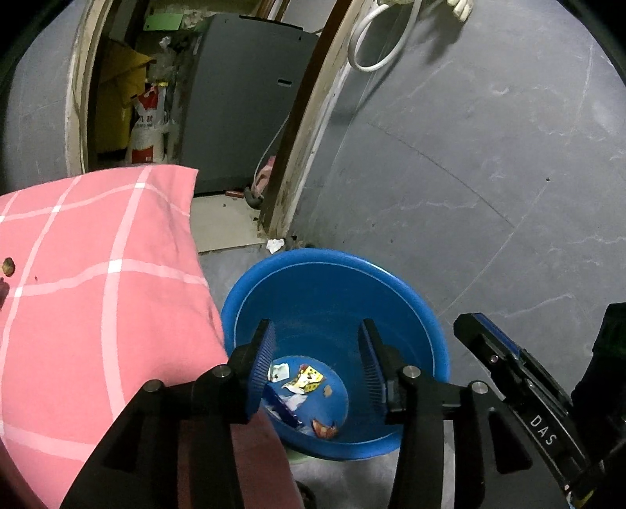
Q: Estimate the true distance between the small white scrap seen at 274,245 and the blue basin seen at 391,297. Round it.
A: Just about 0.68 meters.
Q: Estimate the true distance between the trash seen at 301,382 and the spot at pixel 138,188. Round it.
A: Just about 0.42 meters.
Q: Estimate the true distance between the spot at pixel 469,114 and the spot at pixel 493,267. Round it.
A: Just about 0.37 meters.
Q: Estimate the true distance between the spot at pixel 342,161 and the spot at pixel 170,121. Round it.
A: Just about 1.09 meters.
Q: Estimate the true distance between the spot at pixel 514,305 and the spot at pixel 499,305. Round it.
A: Just about 0.04 meters.
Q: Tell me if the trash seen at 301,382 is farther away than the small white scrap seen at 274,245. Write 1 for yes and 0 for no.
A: 0
